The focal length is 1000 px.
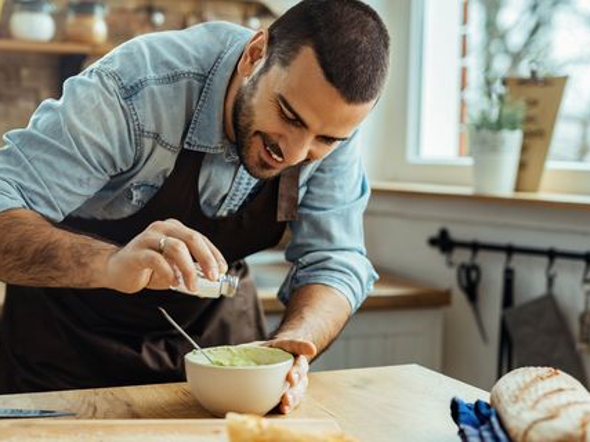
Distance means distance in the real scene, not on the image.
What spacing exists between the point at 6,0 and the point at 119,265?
1.71 m

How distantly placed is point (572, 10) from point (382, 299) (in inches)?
31.8

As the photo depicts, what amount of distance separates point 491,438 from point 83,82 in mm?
807

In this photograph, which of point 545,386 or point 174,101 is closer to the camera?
point 545,386

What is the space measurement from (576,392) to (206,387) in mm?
424

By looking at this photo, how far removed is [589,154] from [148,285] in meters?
1.36

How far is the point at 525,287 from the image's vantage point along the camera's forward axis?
7.45 feet

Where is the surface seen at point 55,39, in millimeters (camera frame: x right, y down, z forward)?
(-677, -515, 2811)

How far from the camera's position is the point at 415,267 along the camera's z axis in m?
2.68

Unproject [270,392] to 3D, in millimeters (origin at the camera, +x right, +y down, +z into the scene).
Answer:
(-30, 207, 1205)

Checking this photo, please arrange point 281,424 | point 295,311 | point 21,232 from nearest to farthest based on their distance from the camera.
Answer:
point 281,424 < point 21,232 < point 295,311

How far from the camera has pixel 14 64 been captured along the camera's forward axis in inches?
110

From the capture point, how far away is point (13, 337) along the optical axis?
5.59ft

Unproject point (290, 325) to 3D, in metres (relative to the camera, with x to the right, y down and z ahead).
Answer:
(-0.01, 0.16, 1.54)

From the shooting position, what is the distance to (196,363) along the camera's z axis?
1206mm

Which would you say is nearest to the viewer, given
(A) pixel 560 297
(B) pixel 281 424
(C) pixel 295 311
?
(B) pixel 281 424

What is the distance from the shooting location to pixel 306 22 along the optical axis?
1436 millimetres

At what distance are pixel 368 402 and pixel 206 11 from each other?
1908 mm

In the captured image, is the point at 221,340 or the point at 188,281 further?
the point at 221,340

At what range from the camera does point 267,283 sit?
2.63 m

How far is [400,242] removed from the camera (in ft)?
8.98

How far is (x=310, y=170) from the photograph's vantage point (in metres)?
1.69

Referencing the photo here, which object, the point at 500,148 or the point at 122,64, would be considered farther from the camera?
the point at 500,148
